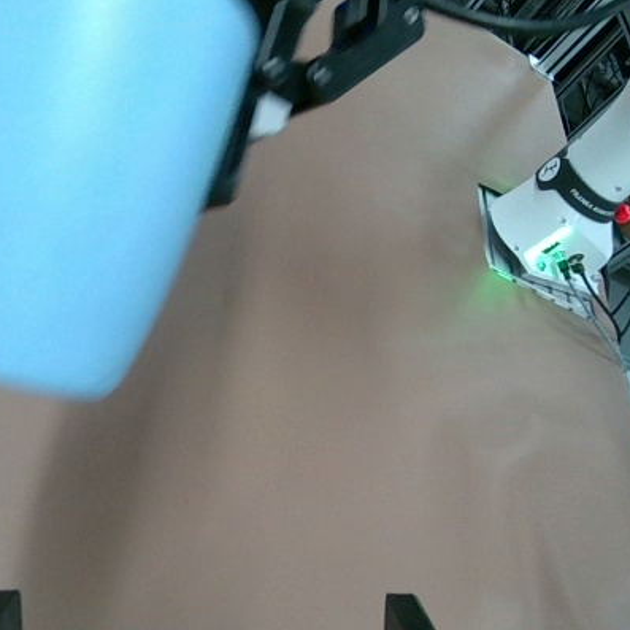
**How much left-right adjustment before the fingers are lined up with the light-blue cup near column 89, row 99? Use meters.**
left by 0.046 m

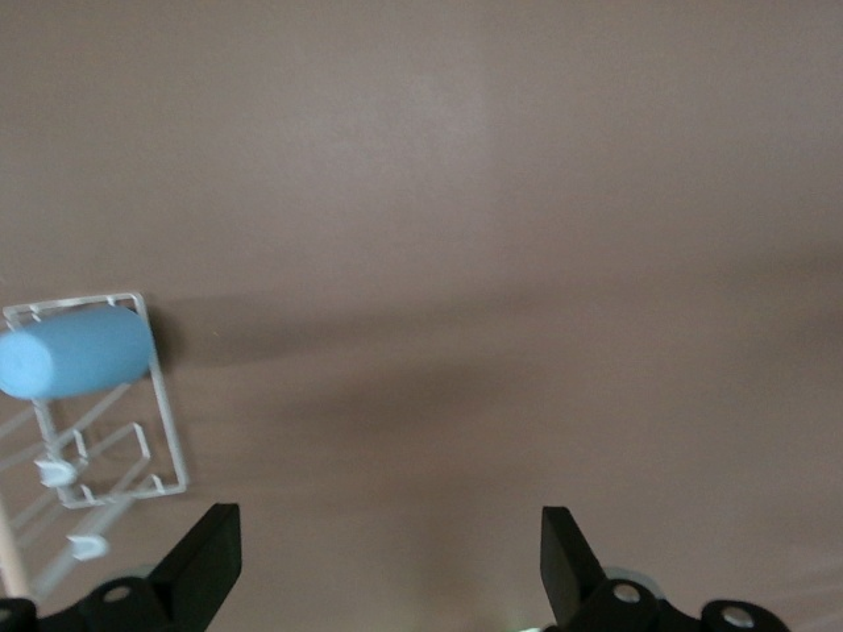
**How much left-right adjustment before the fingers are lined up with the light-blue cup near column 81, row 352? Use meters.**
left by 0.271 m

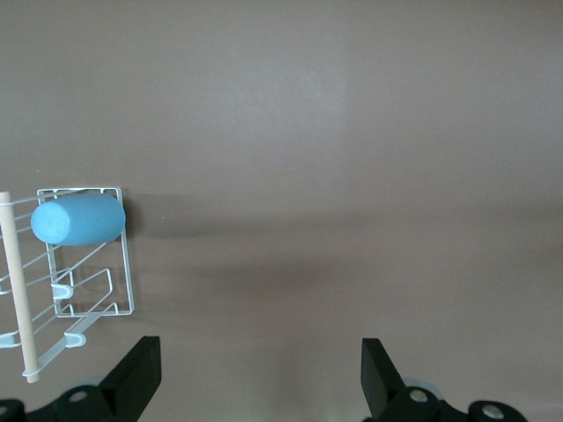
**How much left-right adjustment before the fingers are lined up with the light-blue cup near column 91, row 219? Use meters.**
left by 0.255 m

